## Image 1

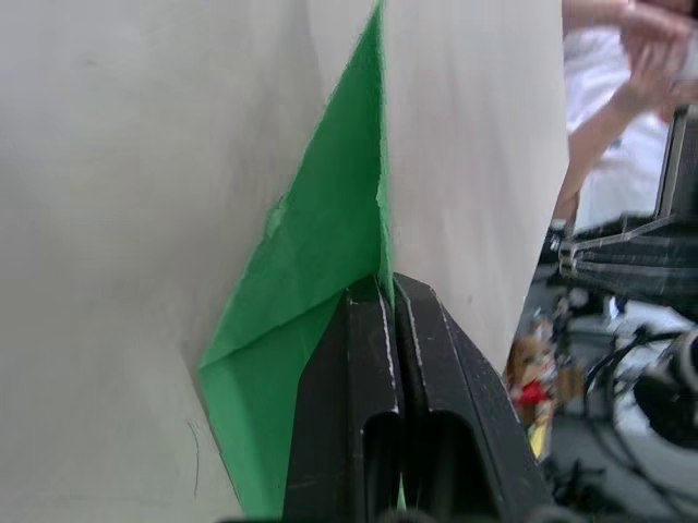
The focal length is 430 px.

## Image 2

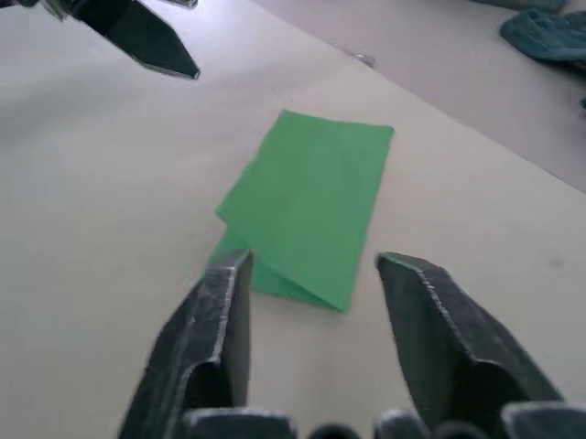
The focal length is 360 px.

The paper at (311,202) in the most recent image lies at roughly 8.4 inches from the camera.
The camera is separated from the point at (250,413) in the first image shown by 3.8 inches.
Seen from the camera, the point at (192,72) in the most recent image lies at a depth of 9.3 inches.
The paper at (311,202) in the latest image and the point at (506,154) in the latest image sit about 5.8 inches from each other.
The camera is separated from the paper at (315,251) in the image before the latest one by 3.9 inches.
